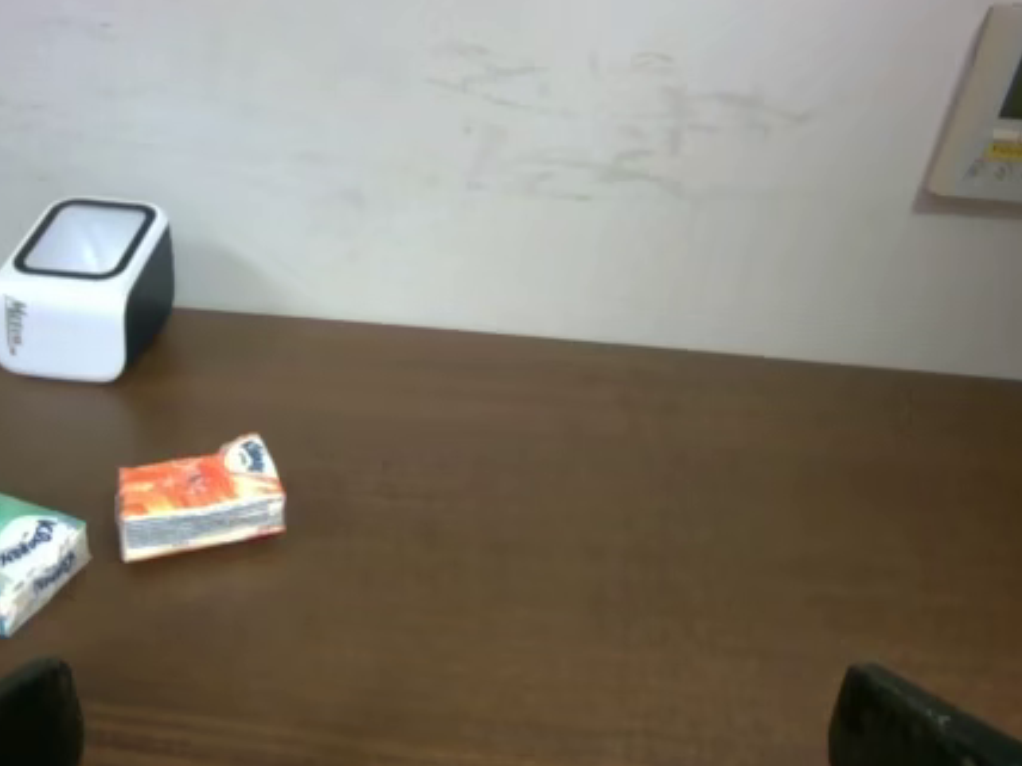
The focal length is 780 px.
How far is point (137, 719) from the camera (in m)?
0.29
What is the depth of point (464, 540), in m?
0.39
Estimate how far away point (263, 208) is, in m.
0.59
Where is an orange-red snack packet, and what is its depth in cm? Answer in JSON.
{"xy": [201, 502], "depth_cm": 35.6}
